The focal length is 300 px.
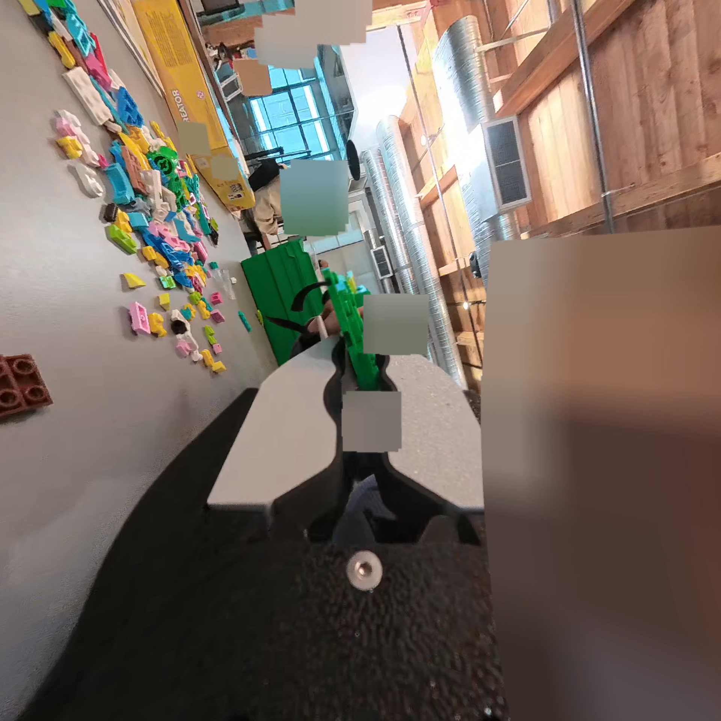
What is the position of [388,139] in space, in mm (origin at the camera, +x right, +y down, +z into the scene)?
(429, -3435, 4702)

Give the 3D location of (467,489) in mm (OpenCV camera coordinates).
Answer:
(23, 28, 66)

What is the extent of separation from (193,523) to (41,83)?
22.9 centimetres

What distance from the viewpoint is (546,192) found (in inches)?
119.56

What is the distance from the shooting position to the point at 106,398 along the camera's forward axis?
119 millimetres

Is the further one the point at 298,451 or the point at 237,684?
the point at 298,451

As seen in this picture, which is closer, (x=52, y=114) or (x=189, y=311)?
(x=52, y=114)

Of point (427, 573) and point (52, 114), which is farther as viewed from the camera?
point (52, 114)

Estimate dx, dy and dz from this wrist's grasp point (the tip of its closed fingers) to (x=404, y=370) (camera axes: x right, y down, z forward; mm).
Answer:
(15, 13, -41)

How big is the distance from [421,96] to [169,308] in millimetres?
5609

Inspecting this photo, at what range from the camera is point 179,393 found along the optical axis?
178 mm

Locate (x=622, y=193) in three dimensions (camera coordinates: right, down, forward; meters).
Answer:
(1.784, -1.141, 2.063)

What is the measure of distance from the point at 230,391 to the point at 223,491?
0.218 meters

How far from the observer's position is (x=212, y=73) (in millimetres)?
1862

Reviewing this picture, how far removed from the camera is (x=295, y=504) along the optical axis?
0.215 feet

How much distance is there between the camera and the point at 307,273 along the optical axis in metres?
0.575

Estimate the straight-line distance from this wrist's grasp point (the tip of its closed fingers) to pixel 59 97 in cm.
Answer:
20.7

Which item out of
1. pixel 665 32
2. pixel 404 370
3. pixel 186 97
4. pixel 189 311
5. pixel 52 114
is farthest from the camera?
pixel 665 32

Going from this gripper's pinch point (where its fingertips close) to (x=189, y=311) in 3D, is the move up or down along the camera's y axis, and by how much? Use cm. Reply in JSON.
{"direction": "up", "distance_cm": 2.6}

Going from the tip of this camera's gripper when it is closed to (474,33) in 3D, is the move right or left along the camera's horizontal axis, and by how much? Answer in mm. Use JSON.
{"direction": "right", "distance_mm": 911}

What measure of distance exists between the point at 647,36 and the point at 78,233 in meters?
3.384

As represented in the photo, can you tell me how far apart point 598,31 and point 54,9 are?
11.200 ft

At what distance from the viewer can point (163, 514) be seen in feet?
0.200

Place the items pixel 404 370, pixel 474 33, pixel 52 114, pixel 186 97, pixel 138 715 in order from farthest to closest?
pixel 474 33, pixel 186 97, pixel 52 114, pixel 404 370, pixel 138 715

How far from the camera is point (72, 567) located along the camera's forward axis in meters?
0.085

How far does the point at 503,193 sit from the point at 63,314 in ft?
10.008

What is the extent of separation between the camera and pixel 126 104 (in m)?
0.215
